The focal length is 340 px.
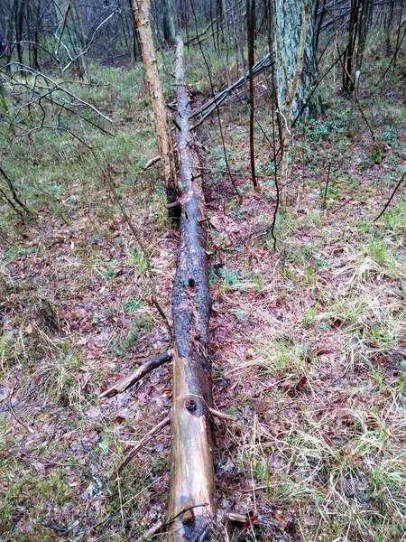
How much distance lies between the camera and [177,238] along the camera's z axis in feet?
14.7

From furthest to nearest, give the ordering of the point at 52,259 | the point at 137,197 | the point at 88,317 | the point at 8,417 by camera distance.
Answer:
the point at 137,197
the point at 52,259
the point at 88,317
the point at 8,417

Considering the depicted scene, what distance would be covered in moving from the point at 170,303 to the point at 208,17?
16276 mm

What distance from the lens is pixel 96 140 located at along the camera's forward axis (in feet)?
23.3

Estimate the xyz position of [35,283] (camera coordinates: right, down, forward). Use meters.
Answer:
(-1.88, 0.14, 3.85)

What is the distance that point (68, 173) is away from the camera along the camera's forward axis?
241 inches

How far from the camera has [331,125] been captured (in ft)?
18.6

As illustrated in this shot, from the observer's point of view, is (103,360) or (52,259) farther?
(52,259)

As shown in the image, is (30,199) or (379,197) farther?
(30,199)

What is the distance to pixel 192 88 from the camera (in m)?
8.65

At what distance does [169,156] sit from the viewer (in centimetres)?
438

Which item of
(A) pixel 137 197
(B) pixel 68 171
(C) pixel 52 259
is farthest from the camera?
(B) pixel 68 171

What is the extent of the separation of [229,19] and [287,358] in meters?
12.1

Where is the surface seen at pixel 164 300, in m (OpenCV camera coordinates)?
(-0.40, 0.30, 3.56)

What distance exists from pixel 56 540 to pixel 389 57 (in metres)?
9.97

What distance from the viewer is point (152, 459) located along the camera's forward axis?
236cm

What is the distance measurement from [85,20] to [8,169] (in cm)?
1469

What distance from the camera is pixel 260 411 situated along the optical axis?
2498 mm

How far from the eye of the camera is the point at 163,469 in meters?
2.28

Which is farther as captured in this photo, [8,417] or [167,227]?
[167,227]

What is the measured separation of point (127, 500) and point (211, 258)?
248 cm

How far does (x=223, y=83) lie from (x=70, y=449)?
26.9ft

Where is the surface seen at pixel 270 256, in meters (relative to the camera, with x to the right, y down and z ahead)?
(0.75, -0.17, 3.83)
